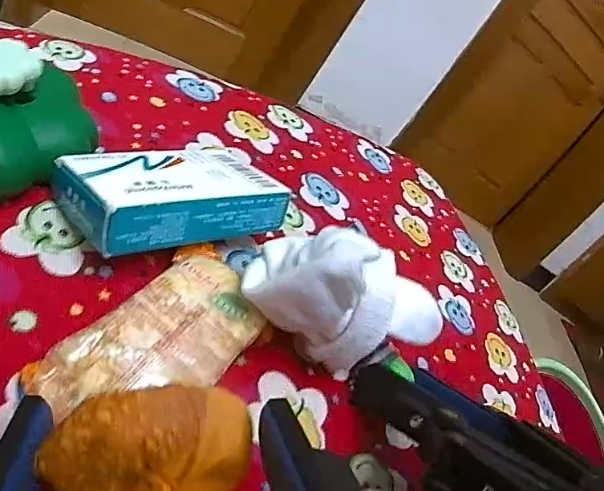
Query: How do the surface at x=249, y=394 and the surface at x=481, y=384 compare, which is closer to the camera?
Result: For the surface at x=249, y=394 versus the surface at x=481, y=384, closer to the camera is the surface at x=249, y=394.
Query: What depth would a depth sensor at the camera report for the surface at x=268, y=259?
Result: The range from the camera to the surface at x=268, y=259 is 17.6 centimeters.
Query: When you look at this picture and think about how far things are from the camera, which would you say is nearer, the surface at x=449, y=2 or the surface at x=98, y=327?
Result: Comparing the surface at x=449, y=2 with the surface at x=98, y=327, the nearer to the camera is the surface at x=98, y=327.
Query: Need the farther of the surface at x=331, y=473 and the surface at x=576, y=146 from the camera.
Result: Checking the surface at x=331, y=473 against the surface at x=576, y=146, the farther from the camera turns out to be the surface at x=576, y=146.
